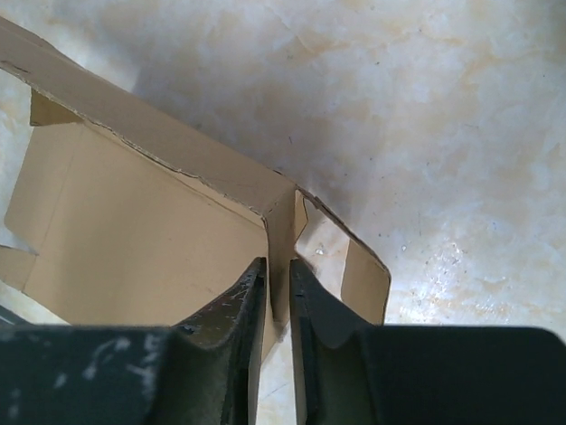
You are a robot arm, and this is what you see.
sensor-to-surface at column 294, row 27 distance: 13.9 inches
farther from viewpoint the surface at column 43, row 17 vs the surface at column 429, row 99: The surface at column 43, row 17
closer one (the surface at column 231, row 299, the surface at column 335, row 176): The surface at column 231, row 299
